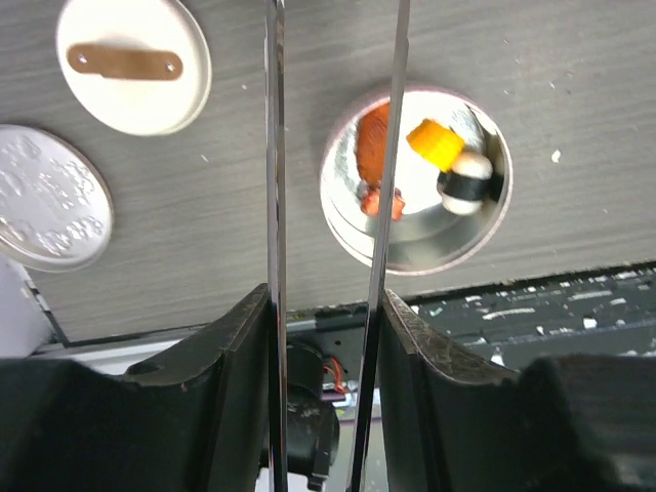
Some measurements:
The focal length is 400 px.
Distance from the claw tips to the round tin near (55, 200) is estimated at 13.1 inches.
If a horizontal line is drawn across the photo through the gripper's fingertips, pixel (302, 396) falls below it.
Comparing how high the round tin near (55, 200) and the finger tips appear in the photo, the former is higher.
